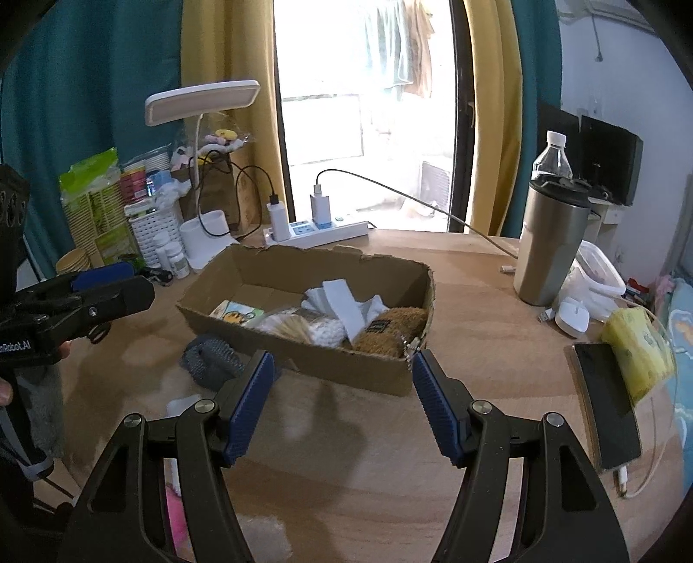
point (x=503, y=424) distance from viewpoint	63 millimetres
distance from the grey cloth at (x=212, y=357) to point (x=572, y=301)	430 millimetres
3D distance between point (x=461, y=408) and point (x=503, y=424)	16 millimetres
